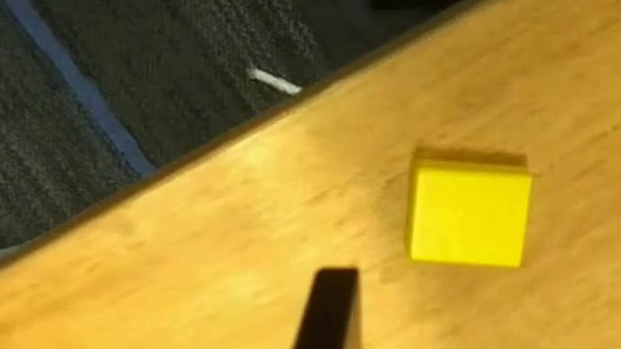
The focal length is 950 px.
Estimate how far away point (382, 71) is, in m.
0.259
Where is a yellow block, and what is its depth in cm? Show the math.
Location: (467, 207)
Opposite edges: (410, 209), (526, 216)
Size in pixels = sqrt((526 - 410)^2 + (216 - 209)^2) = 116 px
Physical size: about 3.2 cm
Depth = focal length * physical size / size in pixels = 950 * 3.2 / 116 = 26.2 cm
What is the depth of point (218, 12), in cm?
111.6
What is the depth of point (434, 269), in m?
0.277
